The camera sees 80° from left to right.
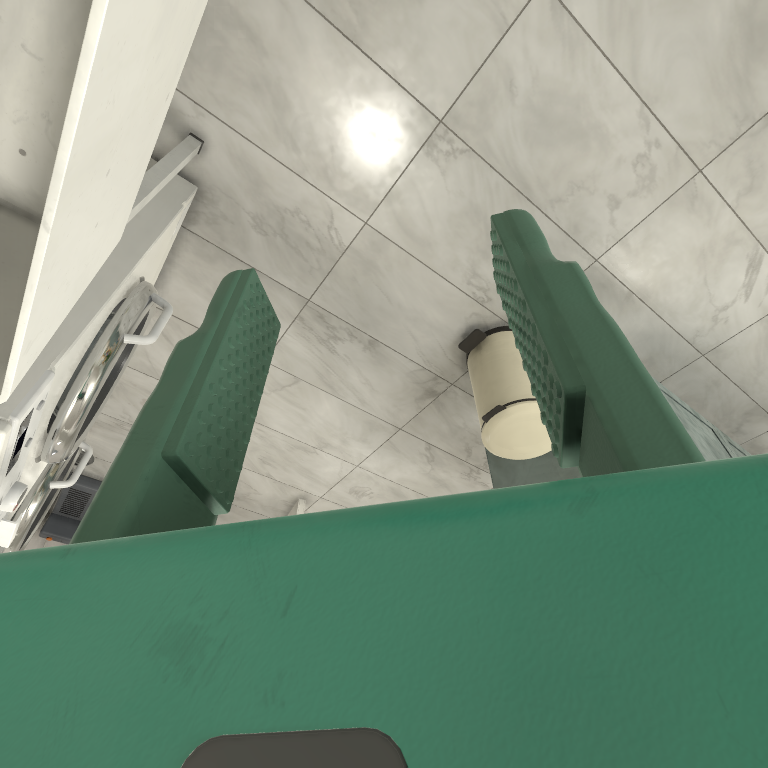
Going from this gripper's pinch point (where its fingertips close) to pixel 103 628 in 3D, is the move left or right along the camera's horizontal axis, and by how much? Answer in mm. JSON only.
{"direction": "left", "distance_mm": 27}

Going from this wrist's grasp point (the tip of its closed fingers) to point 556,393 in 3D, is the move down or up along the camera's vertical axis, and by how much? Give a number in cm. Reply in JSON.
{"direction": "down", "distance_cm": 3.9}

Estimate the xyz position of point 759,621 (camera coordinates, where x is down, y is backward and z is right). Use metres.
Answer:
(0.018, -0.035, 0.029)

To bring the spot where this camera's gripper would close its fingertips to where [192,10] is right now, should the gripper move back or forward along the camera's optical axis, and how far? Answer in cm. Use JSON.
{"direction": "forward", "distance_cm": 34.2}

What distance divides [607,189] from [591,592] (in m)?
1.394

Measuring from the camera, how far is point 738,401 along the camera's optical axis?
5.719 feet

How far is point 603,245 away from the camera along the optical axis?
1304 mm

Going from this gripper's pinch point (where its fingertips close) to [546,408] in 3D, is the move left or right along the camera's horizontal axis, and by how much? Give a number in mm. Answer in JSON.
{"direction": "right", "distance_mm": 34}

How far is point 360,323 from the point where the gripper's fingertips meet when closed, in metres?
1.360

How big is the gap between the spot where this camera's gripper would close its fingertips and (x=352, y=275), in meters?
1.264

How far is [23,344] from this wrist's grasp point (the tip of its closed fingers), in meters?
0.486

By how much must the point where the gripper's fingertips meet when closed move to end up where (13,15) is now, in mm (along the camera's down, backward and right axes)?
(-386, -380, -424)

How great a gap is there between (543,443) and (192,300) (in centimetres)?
115.3

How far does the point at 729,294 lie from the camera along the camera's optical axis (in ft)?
4.647

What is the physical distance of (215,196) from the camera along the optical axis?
3.959 ft

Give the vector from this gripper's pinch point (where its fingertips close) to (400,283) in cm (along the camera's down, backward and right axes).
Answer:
(-27.0, -124.6, 5.3)

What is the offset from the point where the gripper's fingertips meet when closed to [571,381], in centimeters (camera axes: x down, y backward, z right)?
(3.7, 6.7, 3.3)

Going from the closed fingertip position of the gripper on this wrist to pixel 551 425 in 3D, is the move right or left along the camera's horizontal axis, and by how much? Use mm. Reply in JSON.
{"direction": "right", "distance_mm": 35}

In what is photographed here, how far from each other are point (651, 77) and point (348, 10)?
68.9 cm

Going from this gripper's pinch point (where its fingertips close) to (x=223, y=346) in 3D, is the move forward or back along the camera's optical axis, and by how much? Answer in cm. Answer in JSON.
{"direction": "back", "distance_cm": 3.3}
